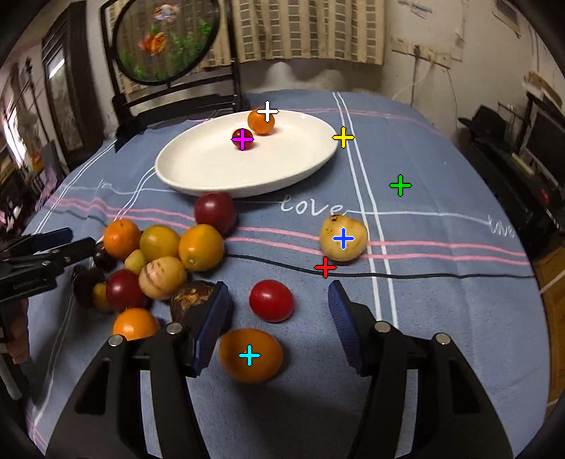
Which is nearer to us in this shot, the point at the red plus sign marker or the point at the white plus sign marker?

point at the red plus sign marker

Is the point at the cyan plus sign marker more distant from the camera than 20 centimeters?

No.

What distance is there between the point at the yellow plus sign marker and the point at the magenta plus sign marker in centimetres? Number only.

15.4

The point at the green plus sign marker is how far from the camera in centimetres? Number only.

22.2

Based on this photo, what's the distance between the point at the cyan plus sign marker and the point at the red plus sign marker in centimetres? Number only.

9.4

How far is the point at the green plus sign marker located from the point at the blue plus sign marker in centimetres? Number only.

12.8

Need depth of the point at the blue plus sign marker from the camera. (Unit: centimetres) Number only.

15.6

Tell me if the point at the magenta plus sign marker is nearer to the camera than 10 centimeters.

No.

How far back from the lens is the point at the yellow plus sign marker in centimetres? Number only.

30.5

